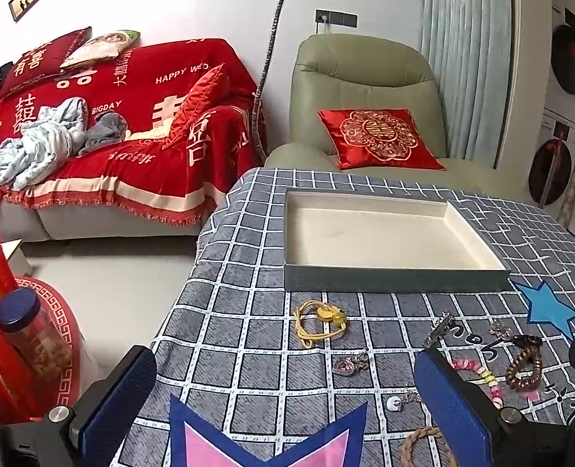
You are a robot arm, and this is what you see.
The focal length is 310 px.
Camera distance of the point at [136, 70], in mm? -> Roughly 1379 mm.
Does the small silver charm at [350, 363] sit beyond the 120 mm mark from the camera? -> Yep
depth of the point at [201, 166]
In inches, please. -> Roughly 39.1 in from the viewpoint.
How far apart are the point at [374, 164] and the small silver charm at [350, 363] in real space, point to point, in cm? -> It comes to 90.9 cm.
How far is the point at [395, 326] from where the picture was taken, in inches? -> About 11.1 in from the camera.
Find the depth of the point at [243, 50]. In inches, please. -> Roughly 62.7 in from the viewpoint.
